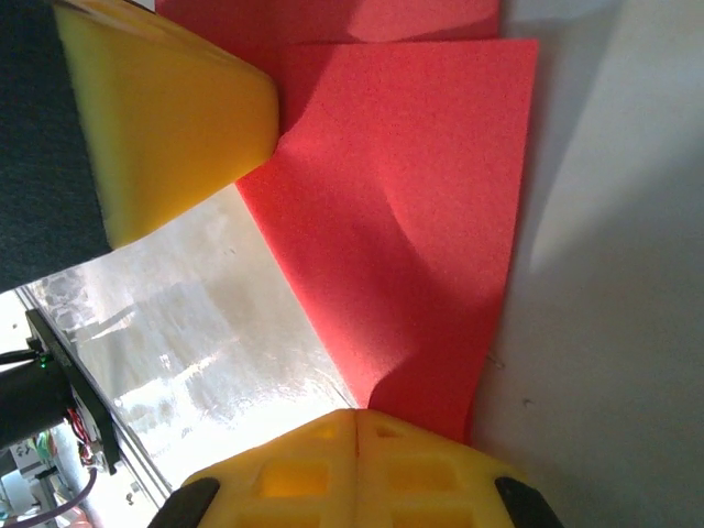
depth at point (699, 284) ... 4.9 cm.
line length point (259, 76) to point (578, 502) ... 9.1 cm.
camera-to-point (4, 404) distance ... 34.5 cm.
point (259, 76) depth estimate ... 8.1 cm.
